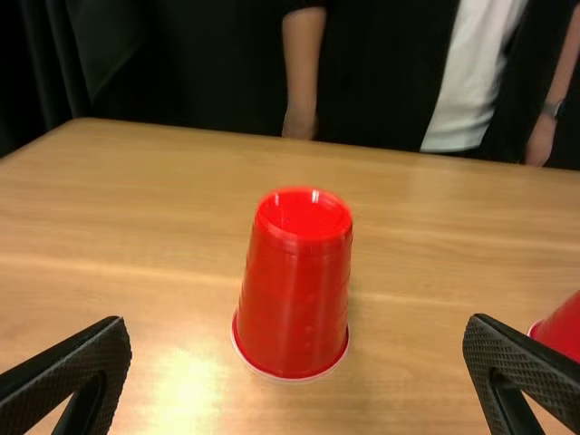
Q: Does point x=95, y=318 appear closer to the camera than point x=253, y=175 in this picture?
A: yep
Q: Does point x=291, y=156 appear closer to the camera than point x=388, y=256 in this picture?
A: nope
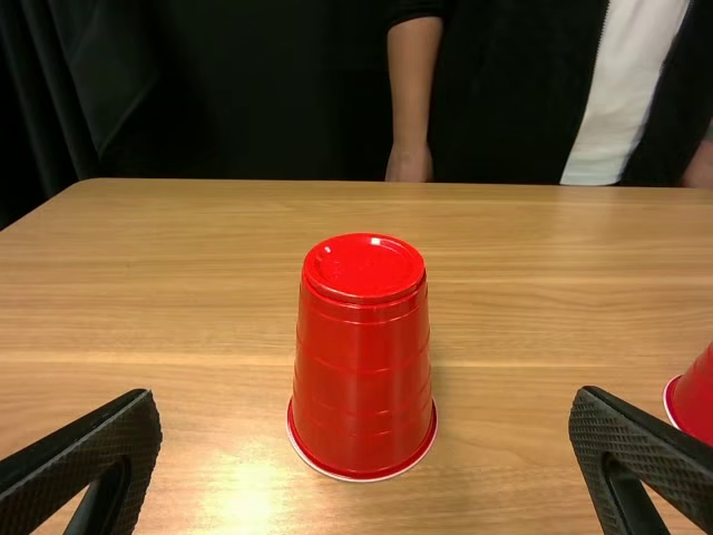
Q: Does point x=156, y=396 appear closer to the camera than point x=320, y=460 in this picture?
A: nope
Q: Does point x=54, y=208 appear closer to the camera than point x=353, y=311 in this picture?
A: nope
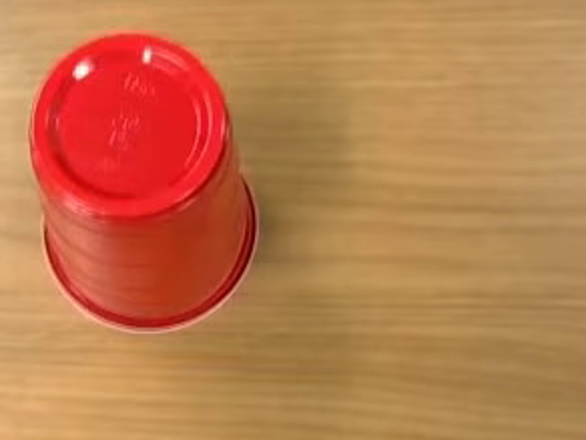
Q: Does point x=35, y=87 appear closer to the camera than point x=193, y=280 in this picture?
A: nope
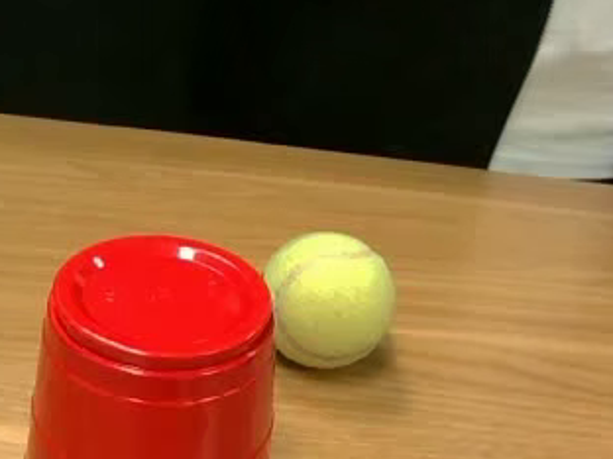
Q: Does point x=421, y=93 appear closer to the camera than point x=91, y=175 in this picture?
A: nope
